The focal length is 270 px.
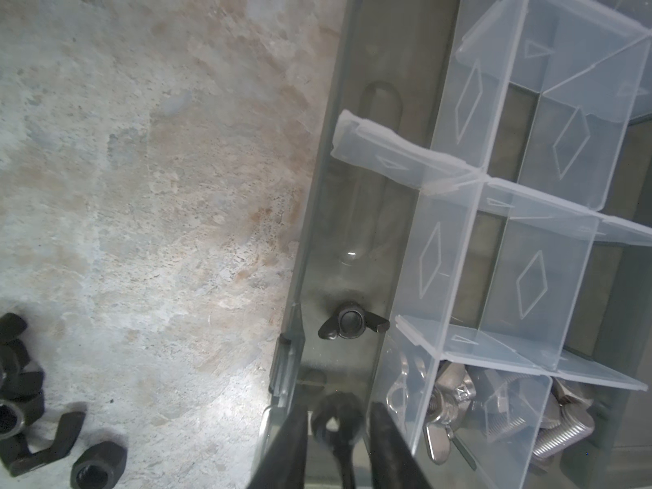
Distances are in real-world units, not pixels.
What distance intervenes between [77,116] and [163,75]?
0.044m

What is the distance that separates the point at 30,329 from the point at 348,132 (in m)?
0.182

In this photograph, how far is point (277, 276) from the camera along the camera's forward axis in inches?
6.23

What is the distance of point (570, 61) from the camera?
138 mm

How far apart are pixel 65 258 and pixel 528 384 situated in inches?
9.59

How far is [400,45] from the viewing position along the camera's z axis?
0.158 m

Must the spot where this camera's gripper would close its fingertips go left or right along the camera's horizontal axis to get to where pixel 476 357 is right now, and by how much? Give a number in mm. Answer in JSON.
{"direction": "right", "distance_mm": 65}

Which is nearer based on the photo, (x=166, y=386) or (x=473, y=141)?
(x=473, y=141)

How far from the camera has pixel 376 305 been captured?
167 mm

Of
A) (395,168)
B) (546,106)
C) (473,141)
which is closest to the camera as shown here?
(473,141)

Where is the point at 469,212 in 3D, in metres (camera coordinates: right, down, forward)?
(0.059, -0.012, 0.109)

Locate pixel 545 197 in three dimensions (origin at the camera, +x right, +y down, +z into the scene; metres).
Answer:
(0.095, -0.019, 0.114)

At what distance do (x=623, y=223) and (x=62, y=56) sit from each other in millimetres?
270

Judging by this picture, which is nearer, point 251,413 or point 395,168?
point 395,168

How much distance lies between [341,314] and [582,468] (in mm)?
175

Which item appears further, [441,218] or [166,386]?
[166,386]

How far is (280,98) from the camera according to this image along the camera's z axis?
152 mm

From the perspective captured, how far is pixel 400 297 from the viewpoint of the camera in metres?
0.158

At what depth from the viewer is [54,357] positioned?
14.7 centimetres

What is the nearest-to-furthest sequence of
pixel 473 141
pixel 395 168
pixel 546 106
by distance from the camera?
pixel 473 141, pixel 395 168, pixel 546 106

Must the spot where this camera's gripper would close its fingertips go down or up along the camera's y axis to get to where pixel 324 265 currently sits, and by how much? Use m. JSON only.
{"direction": "up", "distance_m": 0.044}

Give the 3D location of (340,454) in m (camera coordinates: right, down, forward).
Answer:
(0.005, 0.066, 0.088)

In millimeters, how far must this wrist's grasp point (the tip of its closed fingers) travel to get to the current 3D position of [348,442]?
8

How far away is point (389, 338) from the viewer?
0.163 metres

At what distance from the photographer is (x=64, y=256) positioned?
0.144m

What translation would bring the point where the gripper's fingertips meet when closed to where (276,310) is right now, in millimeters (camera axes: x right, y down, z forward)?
(-33, -19, 69)

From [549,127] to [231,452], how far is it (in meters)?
0.261
